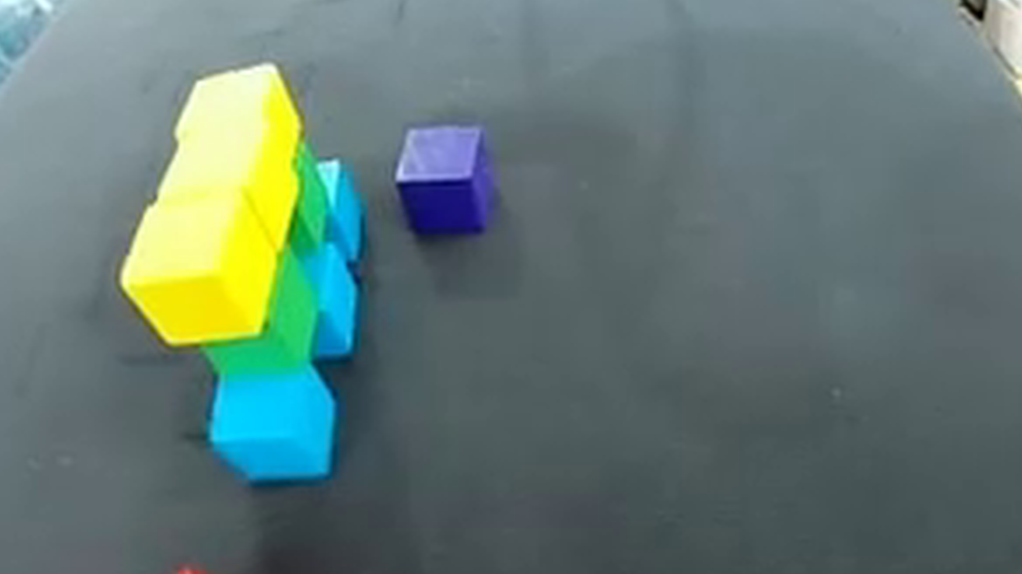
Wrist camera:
Tell me if the purple cube would slide into a 1.9 centimetres opening without touching the sides. Write 1 for yes and 0 for no.
Answer:
0
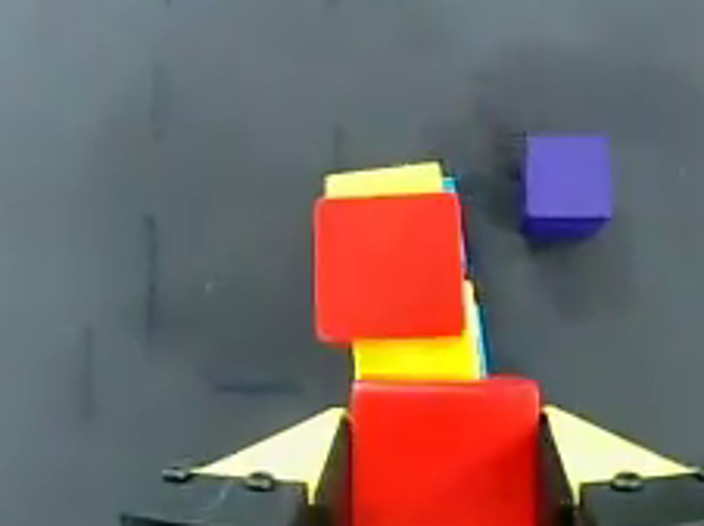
Tell me if the placed red cube would slide into a 1.5 centimetres opening without touching the sides. Write 1 for yes and 0 for no.
Answer:
0
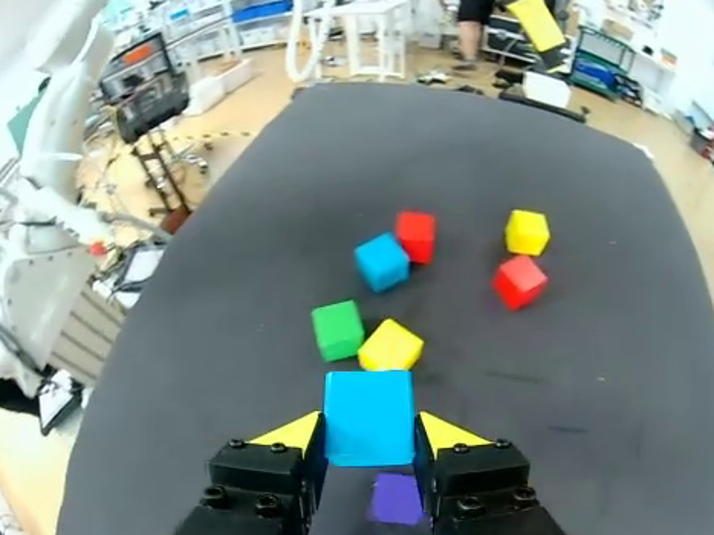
Tell me if the green cube near (338, 329) would slide into a 7.3 centimetres opening without touching the sides. Write 1 for yes and 0 for no.
Answer:
1
